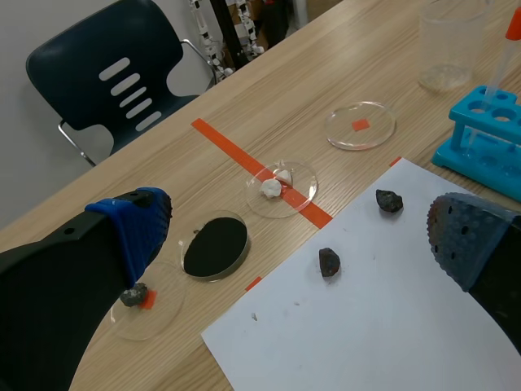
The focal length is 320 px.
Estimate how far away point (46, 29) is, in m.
1.249
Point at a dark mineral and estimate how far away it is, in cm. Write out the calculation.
Location: (389, 201)
Endpoints: (377, 201), (401, 201)
Apparent size = 401 - 377 = 24 px
Physical size ≈ 2.5 cm
Depth = focal length × physical size / apparent size = 320 × 2.5 / 24 = 33.3 cm
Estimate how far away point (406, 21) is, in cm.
56.3
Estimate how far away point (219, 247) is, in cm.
36.5
